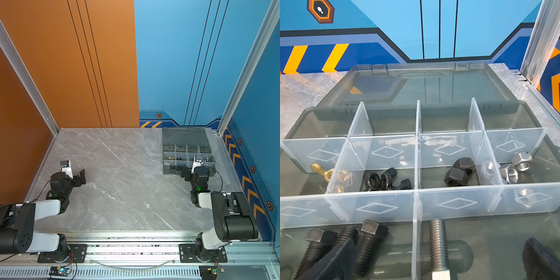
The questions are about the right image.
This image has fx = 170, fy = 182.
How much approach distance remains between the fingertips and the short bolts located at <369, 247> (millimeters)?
37 mm

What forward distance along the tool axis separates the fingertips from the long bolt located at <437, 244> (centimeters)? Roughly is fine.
4 cm

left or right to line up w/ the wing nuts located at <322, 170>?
left

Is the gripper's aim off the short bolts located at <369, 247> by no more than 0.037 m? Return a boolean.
false

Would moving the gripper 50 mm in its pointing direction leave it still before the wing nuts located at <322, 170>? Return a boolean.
true

